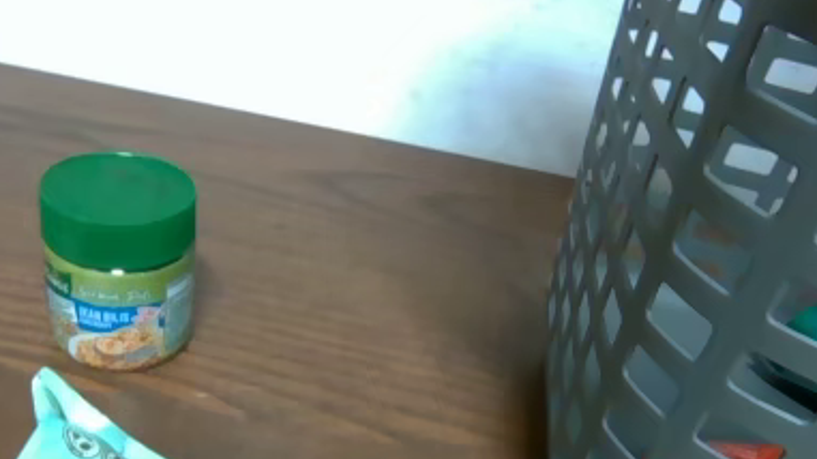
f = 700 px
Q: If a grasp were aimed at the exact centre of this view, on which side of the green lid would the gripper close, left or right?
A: Right
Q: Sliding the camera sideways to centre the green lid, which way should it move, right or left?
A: Left
